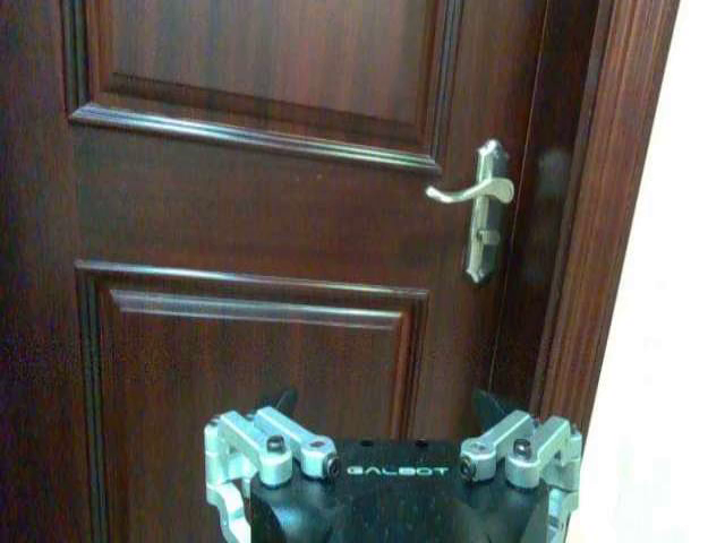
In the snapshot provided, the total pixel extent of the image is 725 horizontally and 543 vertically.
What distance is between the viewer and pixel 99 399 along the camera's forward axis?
476 mm

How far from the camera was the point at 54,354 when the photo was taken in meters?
0.456

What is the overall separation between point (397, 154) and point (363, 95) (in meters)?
0.070

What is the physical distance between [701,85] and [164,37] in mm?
618

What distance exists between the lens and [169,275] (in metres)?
0.461

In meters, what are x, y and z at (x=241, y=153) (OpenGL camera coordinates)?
(-0.154, 0.113, -0.448)

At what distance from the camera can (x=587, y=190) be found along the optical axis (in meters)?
0.411

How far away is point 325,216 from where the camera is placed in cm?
47.9

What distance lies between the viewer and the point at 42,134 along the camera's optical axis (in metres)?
0.409

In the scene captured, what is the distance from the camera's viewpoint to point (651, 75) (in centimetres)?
39.0

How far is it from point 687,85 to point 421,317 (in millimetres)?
374

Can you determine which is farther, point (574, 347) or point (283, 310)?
point (283, 310)

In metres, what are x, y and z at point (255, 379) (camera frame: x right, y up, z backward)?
(-0.156, -0.106, -0.506)

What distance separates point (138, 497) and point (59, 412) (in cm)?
13.3

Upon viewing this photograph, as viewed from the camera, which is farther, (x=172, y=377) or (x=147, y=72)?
(x=172, y=377)

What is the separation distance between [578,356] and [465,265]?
0.536 feet

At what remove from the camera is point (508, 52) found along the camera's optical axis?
0.476 m

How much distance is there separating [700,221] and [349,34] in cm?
47.2

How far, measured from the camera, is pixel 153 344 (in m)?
0.474

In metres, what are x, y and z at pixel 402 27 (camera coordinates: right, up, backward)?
(0.042, 0.231, -0.451)
